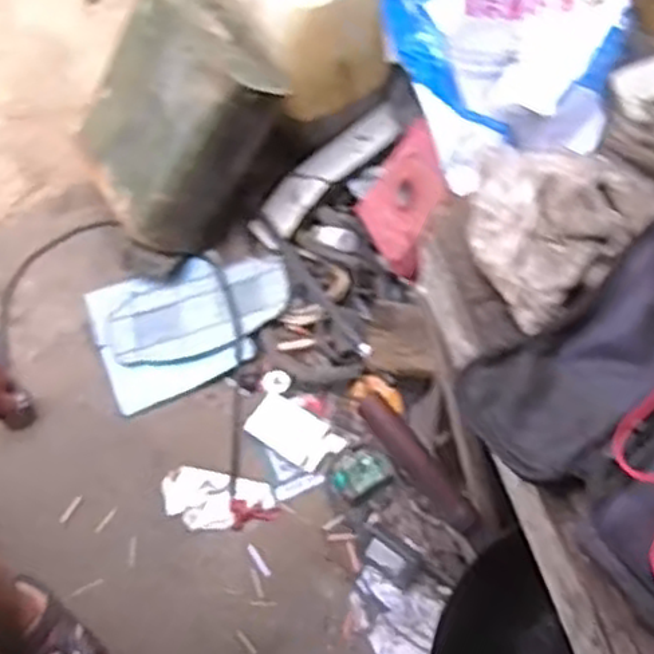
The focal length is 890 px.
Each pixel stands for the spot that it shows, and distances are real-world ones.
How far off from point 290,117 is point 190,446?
61.2 cm

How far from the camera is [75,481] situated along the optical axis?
61.63 inches

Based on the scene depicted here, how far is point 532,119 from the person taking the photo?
137.0cm

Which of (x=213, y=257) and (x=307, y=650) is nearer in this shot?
(x=307, y=650)

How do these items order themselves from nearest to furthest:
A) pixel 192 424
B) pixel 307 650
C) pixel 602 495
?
pixel 602 495 → pixel 307 650 → pixel 192 424

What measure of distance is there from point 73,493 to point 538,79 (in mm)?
1042

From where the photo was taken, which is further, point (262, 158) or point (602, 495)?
point (262, 158)

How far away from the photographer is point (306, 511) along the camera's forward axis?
1.49m

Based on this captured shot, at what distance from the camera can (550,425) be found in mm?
657

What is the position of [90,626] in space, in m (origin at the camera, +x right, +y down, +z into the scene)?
(-0.376, 0.485, 1.469)

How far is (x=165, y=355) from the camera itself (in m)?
1.64

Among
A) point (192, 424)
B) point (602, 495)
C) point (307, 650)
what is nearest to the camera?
point (602, 495)

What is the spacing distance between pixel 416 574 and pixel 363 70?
2.931 ft

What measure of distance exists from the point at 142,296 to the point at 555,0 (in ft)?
2.94

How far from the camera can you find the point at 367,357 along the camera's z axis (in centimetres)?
143.5

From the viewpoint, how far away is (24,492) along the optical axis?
1.57 metres

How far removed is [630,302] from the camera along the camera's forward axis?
657 millimetres

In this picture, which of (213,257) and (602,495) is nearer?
(602,495)

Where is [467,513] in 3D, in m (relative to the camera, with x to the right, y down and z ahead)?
(0.138, 0.183, 0.852)

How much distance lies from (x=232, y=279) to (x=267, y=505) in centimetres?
42.4

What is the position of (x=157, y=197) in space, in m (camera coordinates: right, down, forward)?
(-0.288, -0.223, 1.598)

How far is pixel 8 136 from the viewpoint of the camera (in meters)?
2.12

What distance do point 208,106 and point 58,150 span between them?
72.9cm
